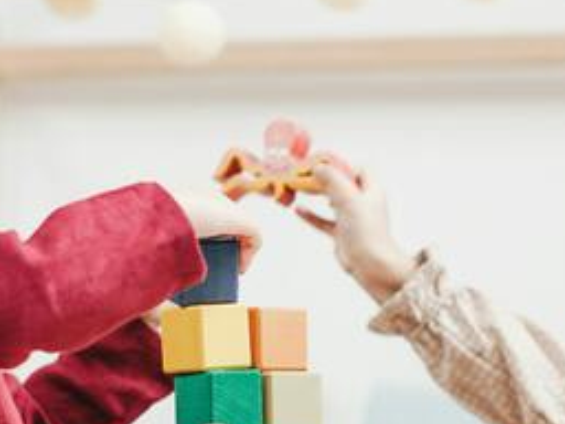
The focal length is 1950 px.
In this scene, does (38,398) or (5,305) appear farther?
(38,398)

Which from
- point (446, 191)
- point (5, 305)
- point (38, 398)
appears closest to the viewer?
point (5, 305)

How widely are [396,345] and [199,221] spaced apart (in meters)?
1.18

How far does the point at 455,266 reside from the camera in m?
2.10

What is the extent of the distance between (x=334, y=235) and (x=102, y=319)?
0.47 meters

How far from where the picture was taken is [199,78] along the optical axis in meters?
2.14

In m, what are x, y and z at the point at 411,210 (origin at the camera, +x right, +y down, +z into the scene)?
(0.14, 0.00, 2.10)

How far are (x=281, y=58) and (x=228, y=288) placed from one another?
1068 millimetres

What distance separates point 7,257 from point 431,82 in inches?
50.5

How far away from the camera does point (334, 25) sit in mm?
2167

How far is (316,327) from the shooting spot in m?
2.13

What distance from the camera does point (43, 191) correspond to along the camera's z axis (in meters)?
2.17

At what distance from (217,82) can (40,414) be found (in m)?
1.04

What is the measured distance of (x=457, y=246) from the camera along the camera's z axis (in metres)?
2.10

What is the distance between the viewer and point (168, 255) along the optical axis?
2.96ft

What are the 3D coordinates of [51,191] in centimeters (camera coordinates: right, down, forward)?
(-25, -2, 217)

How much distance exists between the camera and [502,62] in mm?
2030

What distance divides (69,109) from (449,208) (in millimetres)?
435

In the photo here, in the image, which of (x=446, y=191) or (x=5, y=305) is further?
(x=446, y=191)

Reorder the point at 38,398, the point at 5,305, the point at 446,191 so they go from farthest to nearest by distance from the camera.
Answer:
the point at 446,191
the point at 38,398
the point at 5,305

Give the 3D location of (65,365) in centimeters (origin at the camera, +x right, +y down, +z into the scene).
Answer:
(-13, 9, 115)

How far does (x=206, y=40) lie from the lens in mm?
1783
